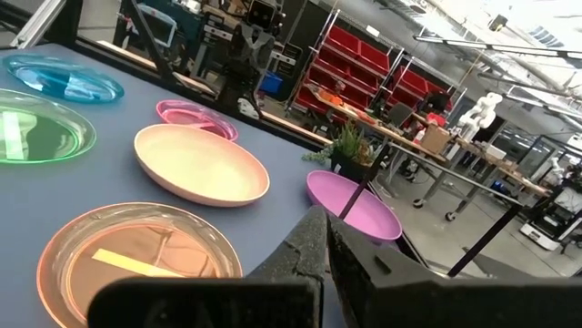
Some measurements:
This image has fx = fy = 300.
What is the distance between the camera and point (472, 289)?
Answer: Around 1.4 in.
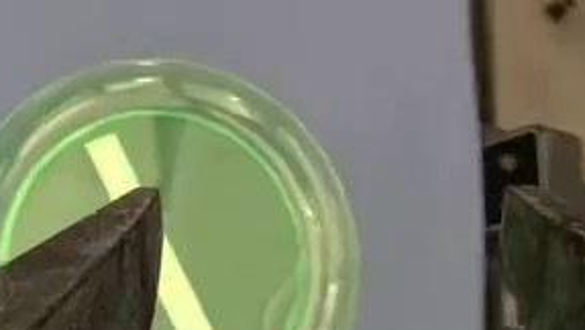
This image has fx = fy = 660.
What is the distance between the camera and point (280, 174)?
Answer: Around 11.3 in.
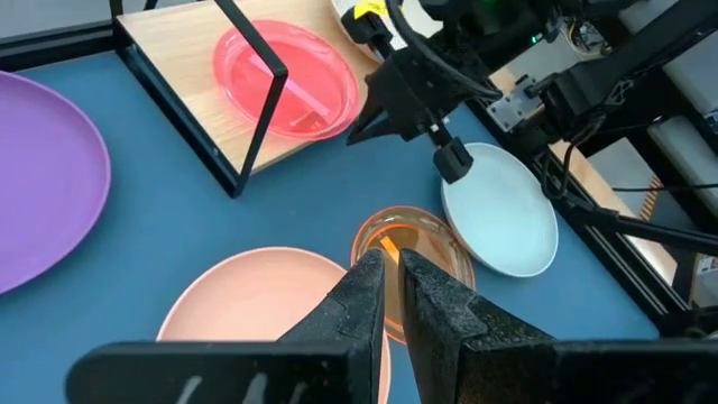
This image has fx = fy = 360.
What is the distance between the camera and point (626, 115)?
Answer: Around 29.6 in.
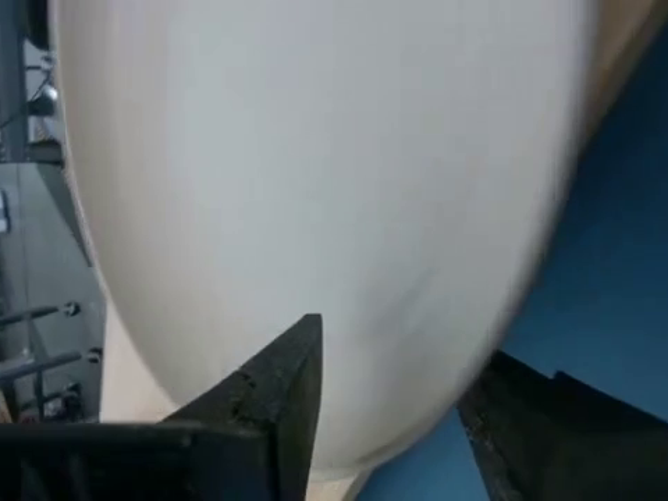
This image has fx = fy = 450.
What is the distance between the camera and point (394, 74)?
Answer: Around 4.8 in.
